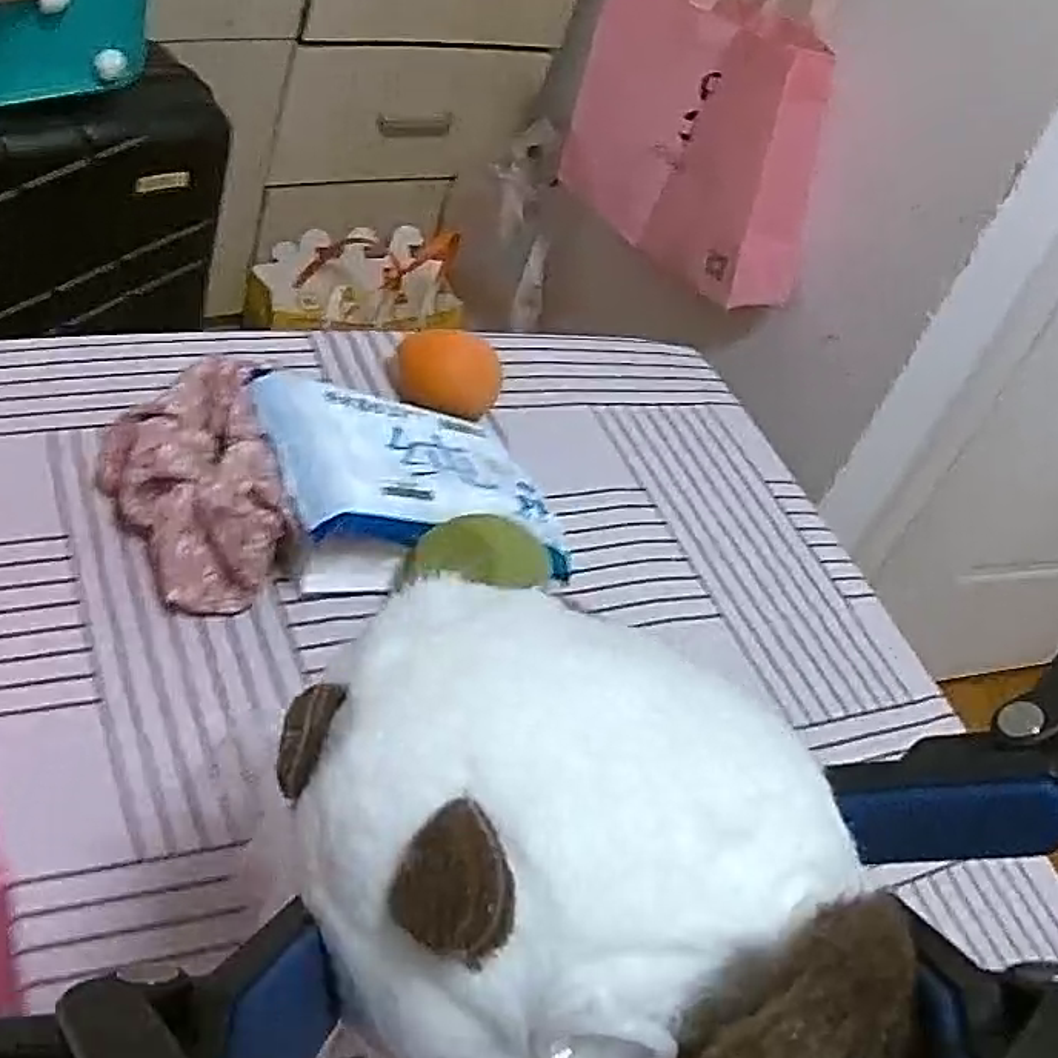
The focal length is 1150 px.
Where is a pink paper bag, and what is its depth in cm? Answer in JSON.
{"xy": [695, 133], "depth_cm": 102.8}
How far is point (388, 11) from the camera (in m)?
1.115
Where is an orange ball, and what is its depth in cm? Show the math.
Pixel: (445, 371)
Edges: (395, 358), (502, 384)
Size in the image = √((502 − 395)² + (384 − 358)²) = 110 px
Real size ≈ 5.0 cm
Distance = focal length × real size / size in the image = 1150 × 5.0 / 110 = 52.3 cm
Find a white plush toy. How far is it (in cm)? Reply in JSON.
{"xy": [572, 825], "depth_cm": 12.7}
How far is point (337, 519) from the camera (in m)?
0.374
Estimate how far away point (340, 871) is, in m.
0.133
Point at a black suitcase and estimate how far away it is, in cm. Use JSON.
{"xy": [79, 209], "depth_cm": 86.3}
